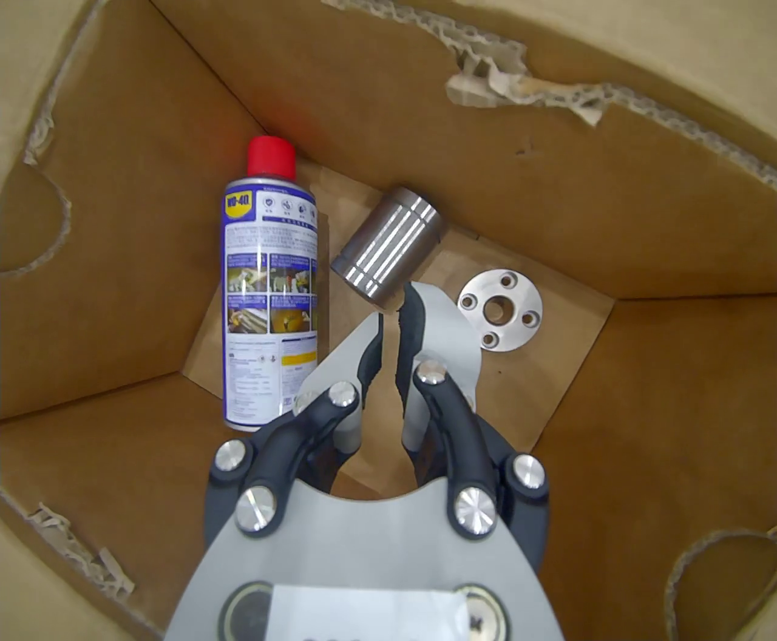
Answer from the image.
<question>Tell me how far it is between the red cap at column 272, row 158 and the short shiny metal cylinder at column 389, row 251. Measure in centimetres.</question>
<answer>Just about 10.4 cm.</answer>
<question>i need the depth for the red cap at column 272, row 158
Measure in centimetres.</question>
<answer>I'd estimate 19.4 cm.</answer>
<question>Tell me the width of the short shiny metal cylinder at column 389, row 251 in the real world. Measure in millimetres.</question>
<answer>The short shiny metal cylinder at column 389, row 251: about 47 mm.</answer>
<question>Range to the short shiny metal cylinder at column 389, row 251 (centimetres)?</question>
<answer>Depth: 18.3 cm.</answer>
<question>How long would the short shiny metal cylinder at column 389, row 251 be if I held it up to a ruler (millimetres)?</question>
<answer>It measures roughly 73 mm.</answer>
